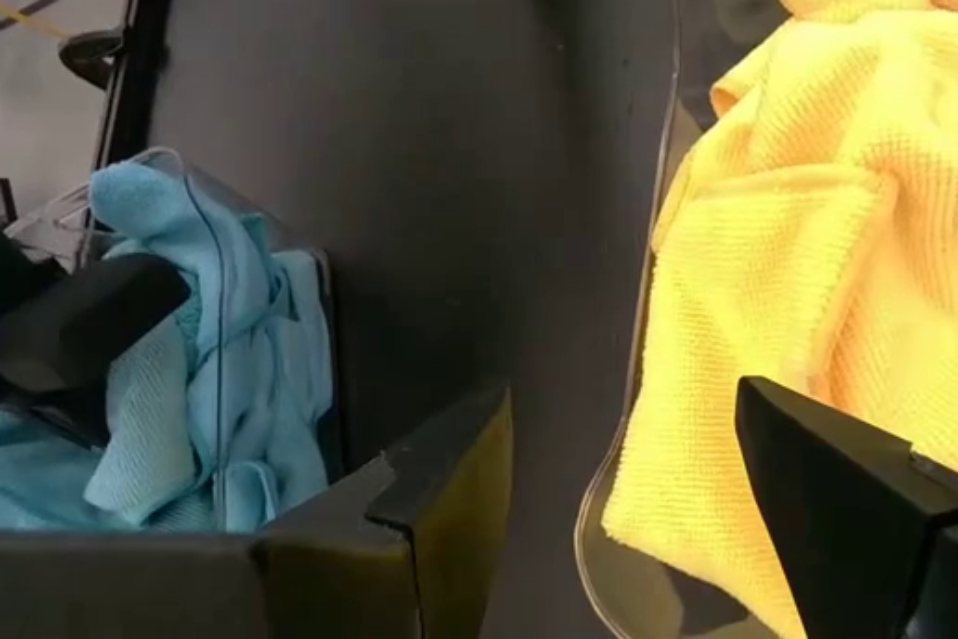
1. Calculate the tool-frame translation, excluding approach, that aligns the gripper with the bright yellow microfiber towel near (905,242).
6.6 centimetres right and 2.4 centimetres up
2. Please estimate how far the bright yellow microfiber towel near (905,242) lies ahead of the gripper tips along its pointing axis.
3.7 centimetres
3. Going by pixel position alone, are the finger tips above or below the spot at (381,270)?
below
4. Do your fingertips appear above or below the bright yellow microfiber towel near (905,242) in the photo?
below
